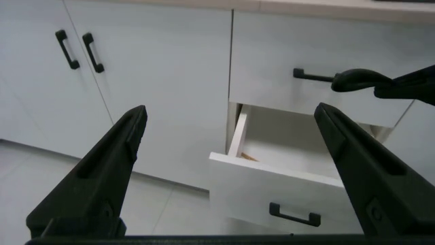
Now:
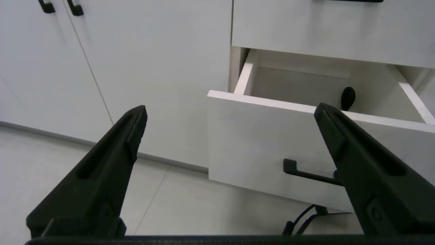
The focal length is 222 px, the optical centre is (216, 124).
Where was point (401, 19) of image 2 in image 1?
[363, 93]
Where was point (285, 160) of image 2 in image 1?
[270, 203]
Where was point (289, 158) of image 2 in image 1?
[274, 202]
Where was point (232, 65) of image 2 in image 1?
[229, 115]
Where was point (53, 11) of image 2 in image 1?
[78, 66]
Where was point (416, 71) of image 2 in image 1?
[378, 129]
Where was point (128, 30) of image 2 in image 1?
[142, 85]
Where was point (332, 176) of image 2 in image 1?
[307, 219]
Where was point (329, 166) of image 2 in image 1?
[304, 210]
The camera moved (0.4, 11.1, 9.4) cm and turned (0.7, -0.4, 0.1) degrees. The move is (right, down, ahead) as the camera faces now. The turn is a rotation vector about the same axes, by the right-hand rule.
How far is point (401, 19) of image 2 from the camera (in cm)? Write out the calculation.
In image 1: (363, 93)
Lens distortion: small
Corrected for the turn = (363, 93) rotated by (-0.7, 0.4, -0.1) degrees = (365, 95)
Disparity in y = 95 - 19 = 76 px
Pixels from centre = 95 - 124 = -29 px
Depth = (focal length * move down - pixels from centre * move ahead) / disparity = (222 * 11.1 - (-29) * 9.4) / 76 = (2464.2 - (-272.6)) / 76 = 2736.8 / 76 = 36.0 cm
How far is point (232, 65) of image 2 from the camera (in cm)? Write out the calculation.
In image 1: (229, 115)
Lens distortion: small
Corrected for the turn = (229, 115) rotated by (-0.7, 0.4, -0.1) degrees = (231, 118)
Disparity in y = 118 - 65 = 53 px
Pixels from centre = 118 - 124 = -6 px
Depth = (focal length * move down - pixels from centre * move ahead) / disparity = (222 * 11.1 - (-6) * 9.4) / 53 = (2464.2 - (-56.4)) / 53 = 2520.6 / 53 = 47.6 cm
